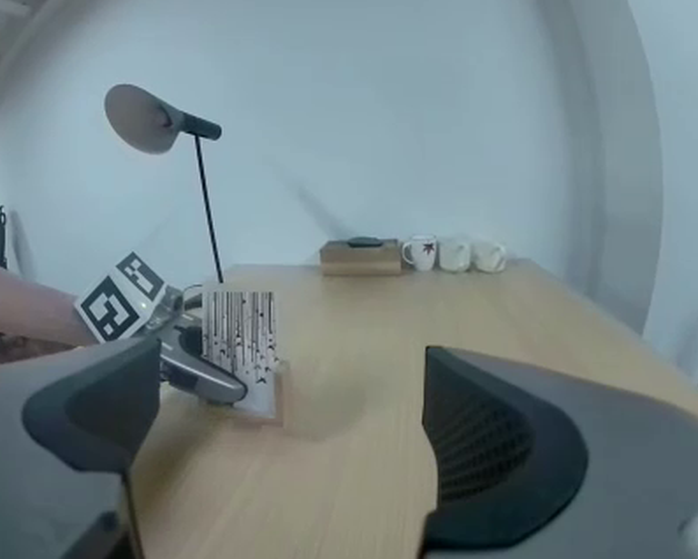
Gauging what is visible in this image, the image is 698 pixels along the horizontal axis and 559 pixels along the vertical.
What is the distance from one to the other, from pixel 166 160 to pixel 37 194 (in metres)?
1.515

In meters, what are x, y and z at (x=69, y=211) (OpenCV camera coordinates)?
(-1.688, -0.327, 1.037)

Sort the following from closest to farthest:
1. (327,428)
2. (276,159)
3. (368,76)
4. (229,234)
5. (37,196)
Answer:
(327,428), (368,76), (276,159), (229,234), (37,196)

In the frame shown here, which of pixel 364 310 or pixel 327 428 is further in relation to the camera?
pixel 364 310

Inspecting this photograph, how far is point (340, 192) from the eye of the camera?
2.681ft

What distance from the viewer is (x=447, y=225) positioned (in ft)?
2.682

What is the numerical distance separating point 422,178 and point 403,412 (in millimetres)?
661

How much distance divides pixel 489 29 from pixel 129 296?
1079mm

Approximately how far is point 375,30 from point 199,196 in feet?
2.843

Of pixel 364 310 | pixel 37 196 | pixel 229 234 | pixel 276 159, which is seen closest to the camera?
pixel 364 310

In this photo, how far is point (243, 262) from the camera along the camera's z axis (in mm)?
951

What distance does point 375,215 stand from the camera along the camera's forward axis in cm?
83.2

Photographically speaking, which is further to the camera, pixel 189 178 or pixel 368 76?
pixel 189 178

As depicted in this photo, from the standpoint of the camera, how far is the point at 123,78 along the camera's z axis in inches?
28.13

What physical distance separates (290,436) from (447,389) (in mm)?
265

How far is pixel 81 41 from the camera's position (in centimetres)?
62.3

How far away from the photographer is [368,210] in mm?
827

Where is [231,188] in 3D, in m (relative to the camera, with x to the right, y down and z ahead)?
(-0.421, -0.320, 0.855)

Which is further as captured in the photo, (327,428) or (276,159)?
(276,159)

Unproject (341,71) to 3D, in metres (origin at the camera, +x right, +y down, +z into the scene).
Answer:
(0.007, -0.639, 0.675)

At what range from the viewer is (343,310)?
59.0 cm

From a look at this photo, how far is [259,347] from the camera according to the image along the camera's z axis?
267 millimetres

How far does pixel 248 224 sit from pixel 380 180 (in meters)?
0.486
